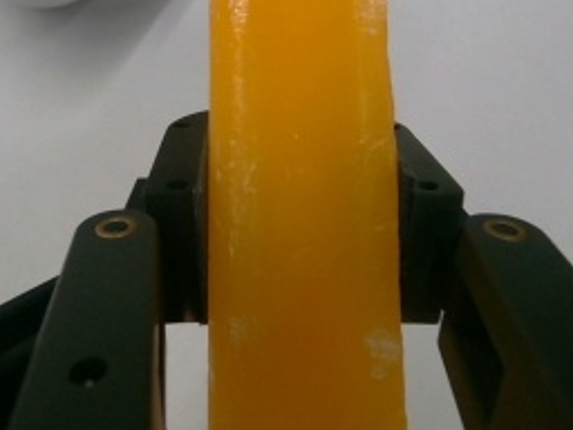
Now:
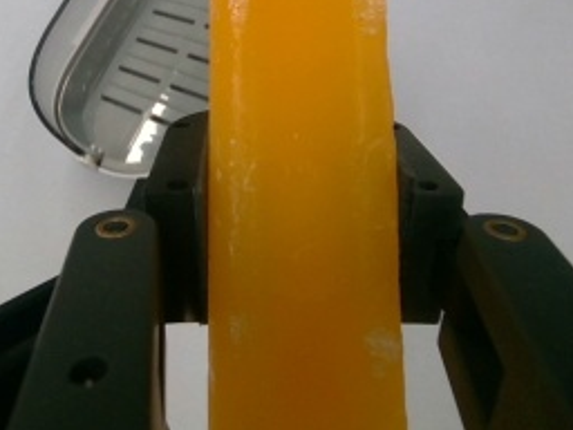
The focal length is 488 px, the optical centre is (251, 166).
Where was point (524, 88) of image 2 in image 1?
out of view
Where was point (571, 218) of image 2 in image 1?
[460, 109]
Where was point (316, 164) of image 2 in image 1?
moved
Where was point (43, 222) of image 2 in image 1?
out of view
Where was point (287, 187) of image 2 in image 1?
moved
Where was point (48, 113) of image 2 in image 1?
out of view
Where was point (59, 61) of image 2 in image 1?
out of view
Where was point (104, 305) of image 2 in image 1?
on the gripper
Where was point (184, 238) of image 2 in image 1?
on the gripper
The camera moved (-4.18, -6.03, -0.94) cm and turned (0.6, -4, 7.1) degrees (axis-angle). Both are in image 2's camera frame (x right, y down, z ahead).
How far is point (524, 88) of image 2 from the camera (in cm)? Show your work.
Same point in image 1: out of view, so can't triangulate
Estimated depth ~ 24.0 cm
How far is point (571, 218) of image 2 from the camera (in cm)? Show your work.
Same point in image 1: (460, 109)
Lens distortion: small
Corrected for the turn = (460, 109) rotated by (-0.6, 4, -7.1) degrees = (492, 84)
Shift in y = 84 - 218 = -134 px
Pixels from centre = 84 - 166 = -82 px
Depth = (focal length * move down - pixels from centre * move ahead) / shift = (488 * (-6.03) - (-82) * (-0.94)) / (-134) = (-2942.64 - 77.08) / (-134) = -3019.72 / (-134) = 22.5 cm
